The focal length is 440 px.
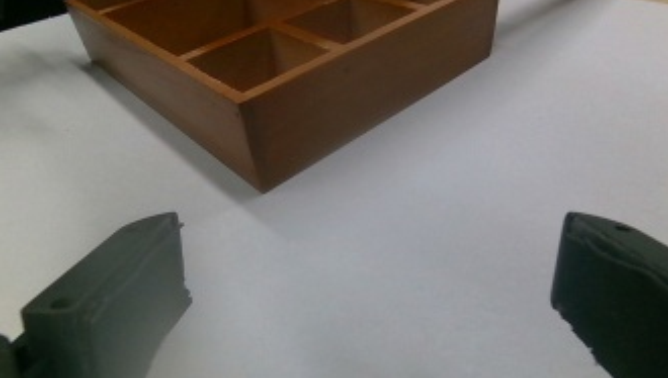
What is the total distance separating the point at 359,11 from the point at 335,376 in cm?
22.1

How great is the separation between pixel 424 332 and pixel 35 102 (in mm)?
331

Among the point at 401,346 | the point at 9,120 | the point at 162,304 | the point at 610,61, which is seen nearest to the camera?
the point at 162,304

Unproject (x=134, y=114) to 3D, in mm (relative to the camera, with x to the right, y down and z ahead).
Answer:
(-134, -50, 294)

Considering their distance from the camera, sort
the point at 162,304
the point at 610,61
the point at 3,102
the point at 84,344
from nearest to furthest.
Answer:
the point at 84,344
the point at 162,304
the point at 610,61
the point at 3,102

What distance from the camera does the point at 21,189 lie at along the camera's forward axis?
0.796 ft

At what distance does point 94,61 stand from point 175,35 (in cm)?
8.7

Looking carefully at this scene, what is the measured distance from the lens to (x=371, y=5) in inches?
10.60

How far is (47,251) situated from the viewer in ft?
0.66

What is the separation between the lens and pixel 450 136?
0.24 meters

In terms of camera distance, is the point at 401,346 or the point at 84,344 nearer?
the point at 84,344

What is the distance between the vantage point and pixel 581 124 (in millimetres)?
233

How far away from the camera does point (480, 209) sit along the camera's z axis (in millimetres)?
193

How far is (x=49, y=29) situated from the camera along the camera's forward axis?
0.46m

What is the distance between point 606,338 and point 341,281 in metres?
0.10

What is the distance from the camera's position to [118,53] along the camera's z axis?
0.29 meters

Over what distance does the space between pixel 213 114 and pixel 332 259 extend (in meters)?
0.09

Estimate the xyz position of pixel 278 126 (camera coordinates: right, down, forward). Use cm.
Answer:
(-2.5, -2.8, 20.2)

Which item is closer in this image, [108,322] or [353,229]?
[108,322]

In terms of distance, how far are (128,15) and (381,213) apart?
0.25 meters

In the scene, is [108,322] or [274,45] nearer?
[108,322]

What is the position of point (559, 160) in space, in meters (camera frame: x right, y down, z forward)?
(0.109, -0.013, 0.213)

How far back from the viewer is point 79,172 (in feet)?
0.81
